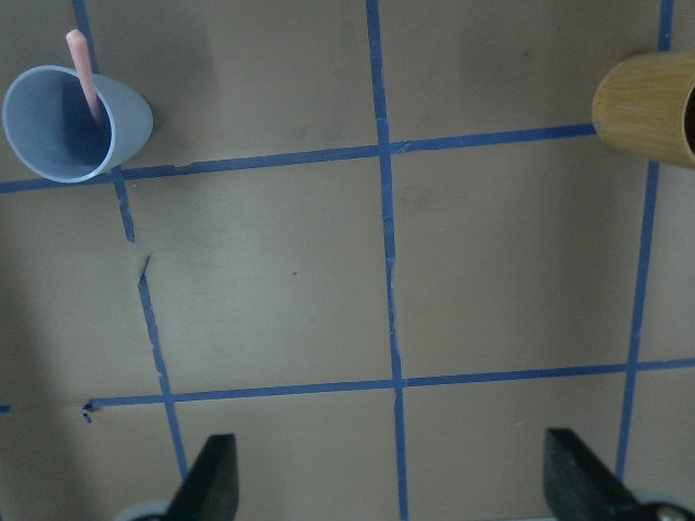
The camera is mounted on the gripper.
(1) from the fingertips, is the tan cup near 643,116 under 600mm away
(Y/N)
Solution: Y
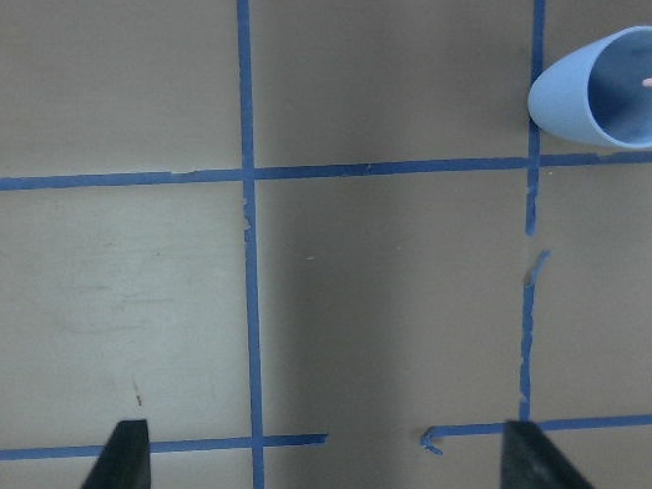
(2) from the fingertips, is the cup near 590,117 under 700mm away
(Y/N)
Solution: Y
